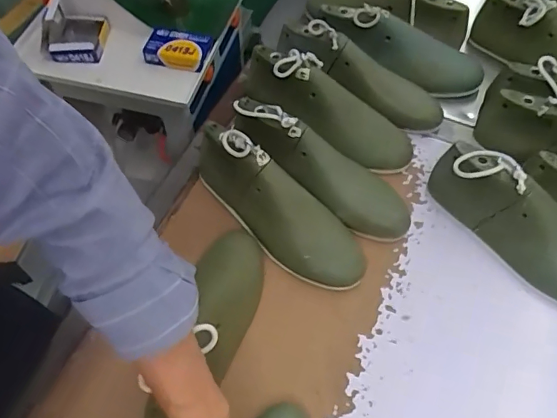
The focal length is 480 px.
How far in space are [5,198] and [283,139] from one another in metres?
0.38

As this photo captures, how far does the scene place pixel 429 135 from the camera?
2.333ft

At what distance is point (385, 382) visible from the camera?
0.53 metres

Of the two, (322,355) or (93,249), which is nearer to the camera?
(93,249)

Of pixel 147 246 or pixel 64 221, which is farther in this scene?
pixel 147 246

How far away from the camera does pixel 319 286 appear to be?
1.913 ft

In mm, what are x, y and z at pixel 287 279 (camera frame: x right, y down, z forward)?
(11, 86, 588)

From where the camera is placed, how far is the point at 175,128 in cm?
101.1

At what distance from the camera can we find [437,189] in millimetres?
626

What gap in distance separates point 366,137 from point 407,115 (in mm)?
79

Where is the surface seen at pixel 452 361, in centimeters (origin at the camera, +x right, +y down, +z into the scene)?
(19.6, 17.1, 54.0)

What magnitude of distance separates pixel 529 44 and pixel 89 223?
711 millimetres

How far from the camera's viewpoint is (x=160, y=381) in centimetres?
37.7

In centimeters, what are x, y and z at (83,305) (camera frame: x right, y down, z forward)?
(-15.0, 7.4, 37.1)

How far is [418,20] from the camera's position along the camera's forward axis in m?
0.79

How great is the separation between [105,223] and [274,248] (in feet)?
0.94

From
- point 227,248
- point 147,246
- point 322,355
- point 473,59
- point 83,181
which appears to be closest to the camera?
point 83,181

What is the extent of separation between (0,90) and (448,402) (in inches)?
19.59

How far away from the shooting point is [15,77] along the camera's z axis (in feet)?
0.93

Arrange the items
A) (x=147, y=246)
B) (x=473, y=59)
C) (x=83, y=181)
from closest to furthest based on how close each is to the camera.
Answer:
1. (x=83, y=181)
2. (x=147, y=246)
3. (x=473, y=59)

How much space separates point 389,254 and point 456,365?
147 millimetres

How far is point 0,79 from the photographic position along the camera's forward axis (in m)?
0.28

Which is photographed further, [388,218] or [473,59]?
[473,59]
